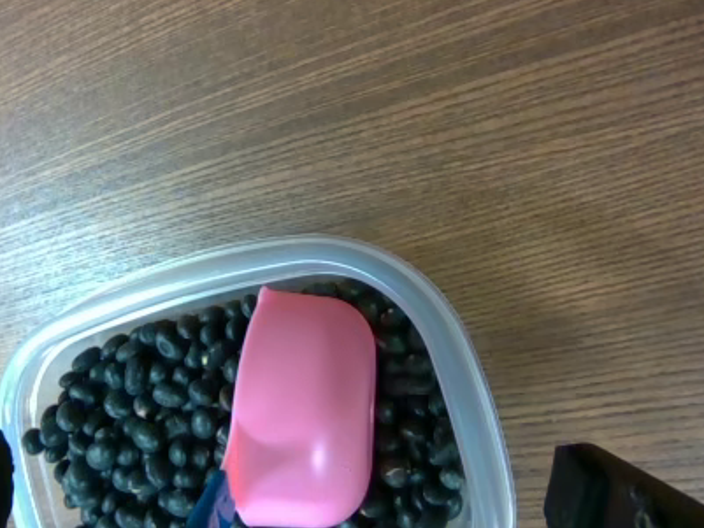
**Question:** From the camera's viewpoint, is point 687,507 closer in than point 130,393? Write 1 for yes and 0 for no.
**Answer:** 1

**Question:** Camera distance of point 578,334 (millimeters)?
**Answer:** 210 millimeters.

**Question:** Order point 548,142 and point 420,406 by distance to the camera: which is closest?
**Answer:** Point 420,406.

